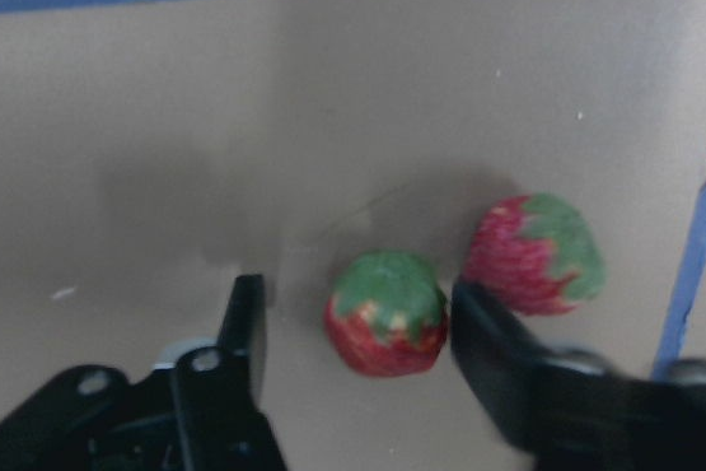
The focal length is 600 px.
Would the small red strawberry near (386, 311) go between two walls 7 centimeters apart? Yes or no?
yes
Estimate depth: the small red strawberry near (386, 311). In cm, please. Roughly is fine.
14 centimeters
